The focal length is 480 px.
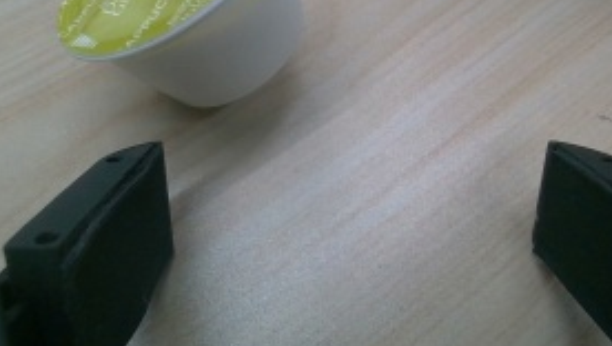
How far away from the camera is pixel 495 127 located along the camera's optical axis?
11.6cm

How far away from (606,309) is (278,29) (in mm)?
77

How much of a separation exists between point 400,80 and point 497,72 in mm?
26

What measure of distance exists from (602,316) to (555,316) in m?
0.022

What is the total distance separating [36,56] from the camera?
124 millimetres

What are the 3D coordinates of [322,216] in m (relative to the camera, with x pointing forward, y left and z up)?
(0.107, -0.004, -0.009)

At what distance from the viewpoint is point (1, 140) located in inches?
4.48

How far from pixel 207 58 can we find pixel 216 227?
0.120 feet

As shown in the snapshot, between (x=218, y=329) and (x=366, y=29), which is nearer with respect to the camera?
(x=218, y=329)

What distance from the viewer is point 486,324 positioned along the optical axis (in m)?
0.097

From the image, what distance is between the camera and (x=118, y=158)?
82 mm

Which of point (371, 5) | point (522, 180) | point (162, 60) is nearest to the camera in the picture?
point (162, 60)

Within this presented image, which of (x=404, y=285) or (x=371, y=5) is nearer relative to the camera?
(x=404, y=285)

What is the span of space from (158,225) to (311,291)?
0.113 feet

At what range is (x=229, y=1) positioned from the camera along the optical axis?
8.2 cm

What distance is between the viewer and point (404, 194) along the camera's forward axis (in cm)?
10.9

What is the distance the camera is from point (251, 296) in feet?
0.327

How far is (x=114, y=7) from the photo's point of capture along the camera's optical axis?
3.51 inches

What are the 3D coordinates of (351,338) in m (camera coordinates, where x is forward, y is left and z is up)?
(0.096, -0.009, -0.032)

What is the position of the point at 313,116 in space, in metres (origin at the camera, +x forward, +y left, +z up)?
(0.117, -0.002, 0.014)

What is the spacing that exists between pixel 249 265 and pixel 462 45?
80 millimetres

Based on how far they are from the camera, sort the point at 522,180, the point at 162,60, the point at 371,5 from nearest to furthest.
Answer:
the point at 162,60, the point at 522,180, the point at 371,5

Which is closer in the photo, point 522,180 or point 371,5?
point 522,180
